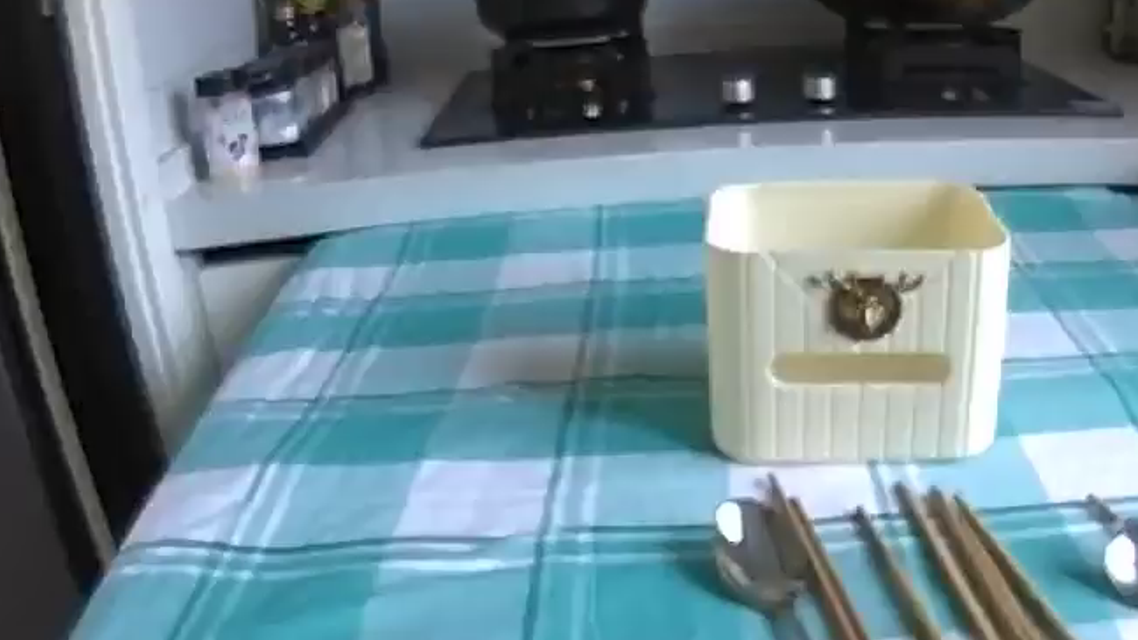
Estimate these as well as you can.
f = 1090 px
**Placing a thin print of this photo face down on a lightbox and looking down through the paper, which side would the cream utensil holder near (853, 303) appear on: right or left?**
left

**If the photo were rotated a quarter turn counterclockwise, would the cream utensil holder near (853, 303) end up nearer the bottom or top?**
top

